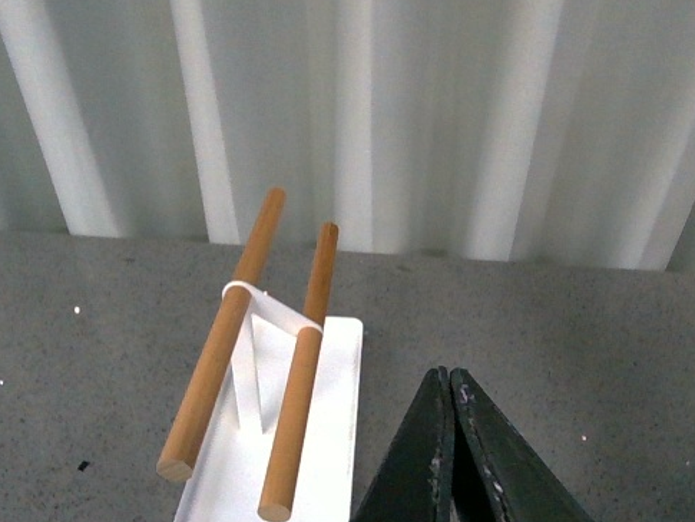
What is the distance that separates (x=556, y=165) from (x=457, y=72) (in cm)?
13.6

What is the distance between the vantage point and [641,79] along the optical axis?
0.51 metres

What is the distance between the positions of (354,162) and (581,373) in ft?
0.94

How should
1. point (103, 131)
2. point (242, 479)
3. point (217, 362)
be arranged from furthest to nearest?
point (103, 131) > point (242, 479) > point (217, 362)

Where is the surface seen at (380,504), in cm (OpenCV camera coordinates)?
(0.4, 2.8, 6.6)

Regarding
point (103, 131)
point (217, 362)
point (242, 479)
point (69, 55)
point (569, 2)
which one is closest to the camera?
point (217, 362)

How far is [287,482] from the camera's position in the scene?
248 millimetres

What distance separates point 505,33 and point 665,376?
12.88 inches

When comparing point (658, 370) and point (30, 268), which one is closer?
point (658, 370)

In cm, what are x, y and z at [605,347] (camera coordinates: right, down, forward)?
(23.2, 7.8, 49.8)

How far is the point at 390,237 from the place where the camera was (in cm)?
61.6

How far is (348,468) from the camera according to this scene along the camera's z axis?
0.39 metres

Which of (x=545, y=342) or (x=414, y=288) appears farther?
(x=414, y=288)

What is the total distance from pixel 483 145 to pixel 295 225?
0.23 m

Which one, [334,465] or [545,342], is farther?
[545,342]

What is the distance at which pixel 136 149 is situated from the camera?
61.3 cm

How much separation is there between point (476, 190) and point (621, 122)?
15.3 cm

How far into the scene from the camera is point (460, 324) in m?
0.52

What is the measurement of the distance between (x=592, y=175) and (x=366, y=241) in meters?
0.24

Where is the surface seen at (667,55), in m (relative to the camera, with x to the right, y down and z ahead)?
(0.285, -0.184, 0.492)

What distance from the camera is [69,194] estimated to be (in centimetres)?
61.4

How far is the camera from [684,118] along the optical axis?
502mm

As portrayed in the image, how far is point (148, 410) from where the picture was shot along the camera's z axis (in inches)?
17.10
